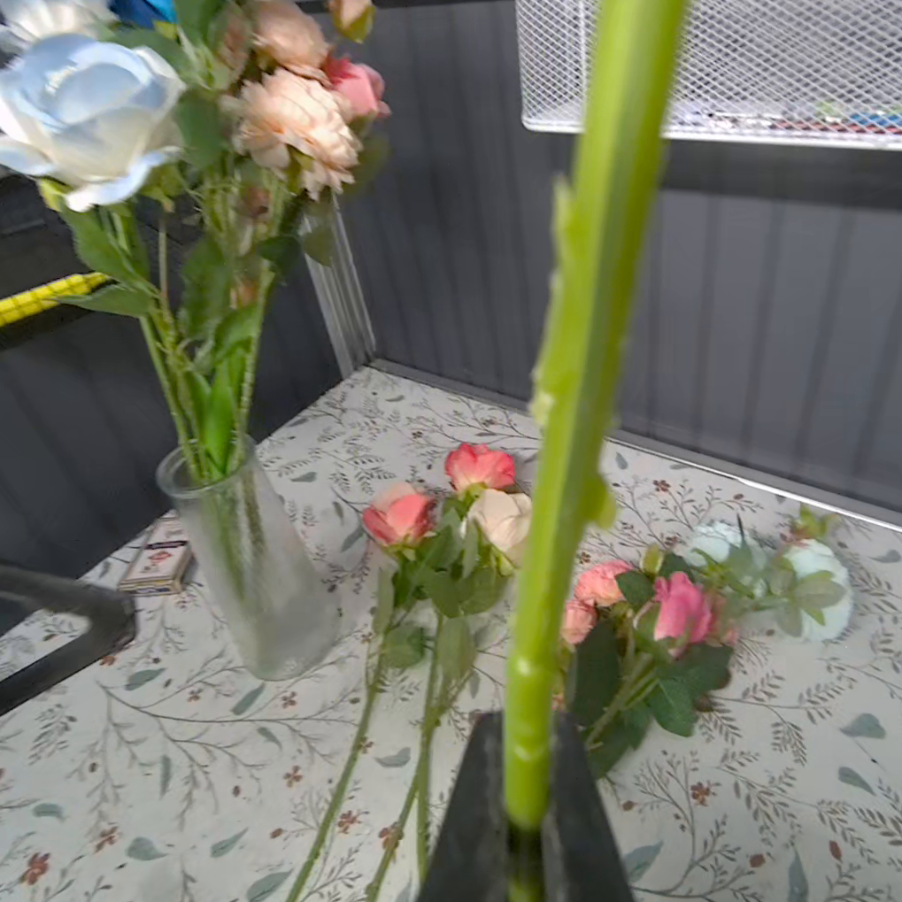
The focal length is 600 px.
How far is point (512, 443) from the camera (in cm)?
73.3
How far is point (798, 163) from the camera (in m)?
0.498
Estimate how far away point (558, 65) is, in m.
0.464
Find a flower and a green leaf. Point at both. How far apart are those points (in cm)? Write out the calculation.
Flower: pixel (78, 103), depth ~ 24.3 cm
Green leaf: pixel (591, 678), depth ~ 41.8 cm
Gap across the image ~ 37.3 cm
Depth gap = 41.8 - 24.3 = 17.5 cm
Distance = sqrt(gap across the image**2 + depth gap**2) = sqrt(37.3**2 + 17.5**2) = 41.2 cm
